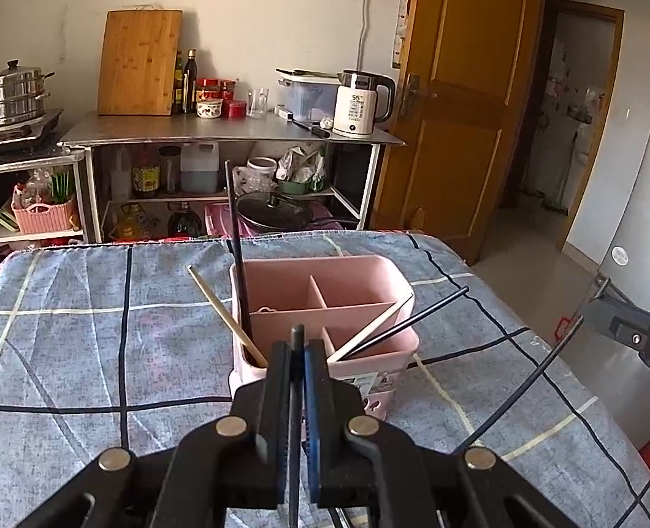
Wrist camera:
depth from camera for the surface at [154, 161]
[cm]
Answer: 135.6 cm.
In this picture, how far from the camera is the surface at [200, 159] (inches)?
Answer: 56.0 in or so.
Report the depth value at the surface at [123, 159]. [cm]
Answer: About 128.0 cm from the camera.
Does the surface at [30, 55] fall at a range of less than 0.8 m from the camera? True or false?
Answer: False.
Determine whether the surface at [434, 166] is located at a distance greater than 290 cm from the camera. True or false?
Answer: False.
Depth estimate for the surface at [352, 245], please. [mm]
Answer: The depth is 646 mm.
